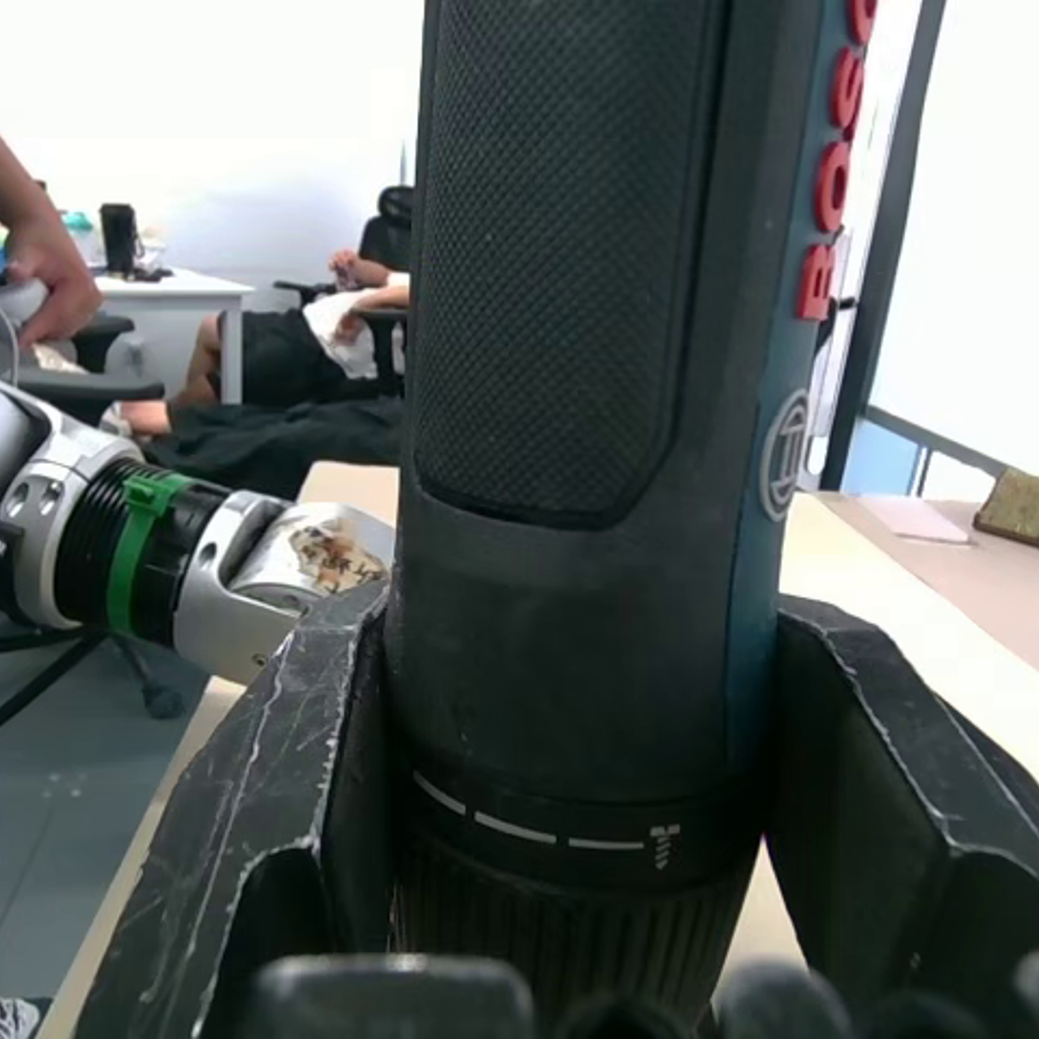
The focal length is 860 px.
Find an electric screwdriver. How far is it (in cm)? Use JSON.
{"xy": [635, 163], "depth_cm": 5.8}
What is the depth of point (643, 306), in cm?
6.1
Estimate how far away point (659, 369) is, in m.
0.06
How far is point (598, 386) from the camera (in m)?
0.06
